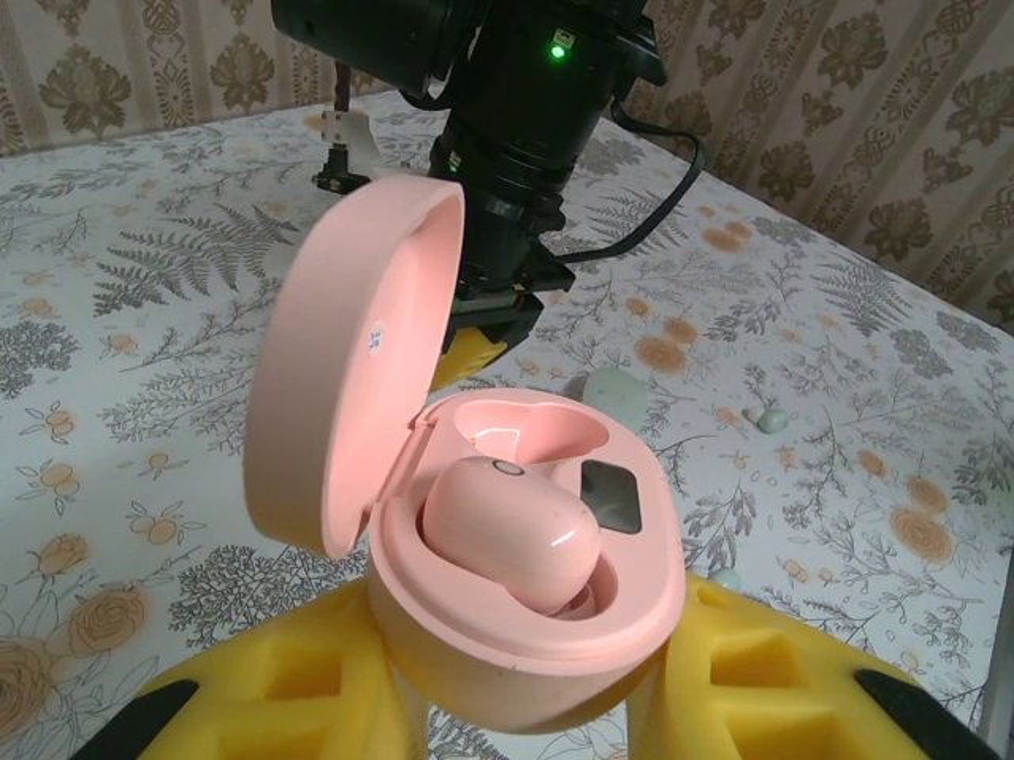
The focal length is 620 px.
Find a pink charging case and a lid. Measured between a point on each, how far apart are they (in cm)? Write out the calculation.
Pink charging case: pixel (346, 455), depth ≈ 7.8 cm
Lid: pixel (350, 352), depth ≈ 5.9 cm
Offset across the image ≈ 1.3 cm
Depth offset = 7.8 − 5.9 = 1.9 cm
Total distance = √(offset across the image² + depth offset²) = √(1.3² + 1.9²) = 2.3 cm
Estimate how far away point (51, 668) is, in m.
0.237
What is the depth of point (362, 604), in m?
0.075
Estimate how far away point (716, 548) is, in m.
0.346
